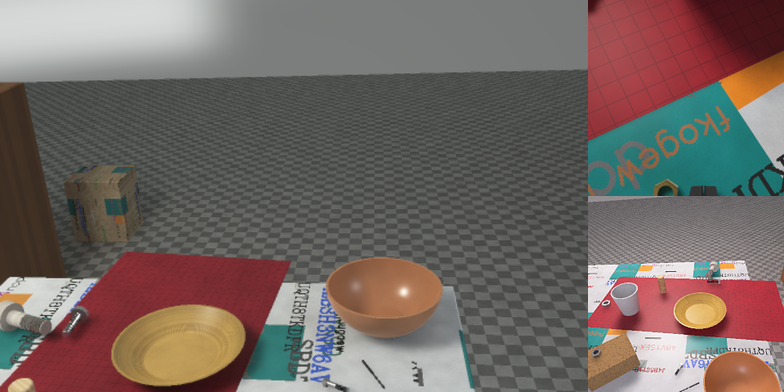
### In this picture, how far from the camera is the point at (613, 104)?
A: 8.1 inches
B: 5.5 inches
B

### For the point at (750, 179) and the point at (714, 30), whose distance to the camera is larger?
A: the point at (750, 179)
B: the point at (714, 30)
B

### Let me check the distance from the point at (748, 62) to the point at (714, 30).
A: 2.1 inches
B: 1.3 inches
B

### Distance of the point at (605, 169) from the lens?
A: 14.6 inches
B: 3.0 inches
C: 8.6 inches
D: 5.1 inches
D

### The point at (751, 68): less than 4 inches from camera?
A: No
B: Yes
A

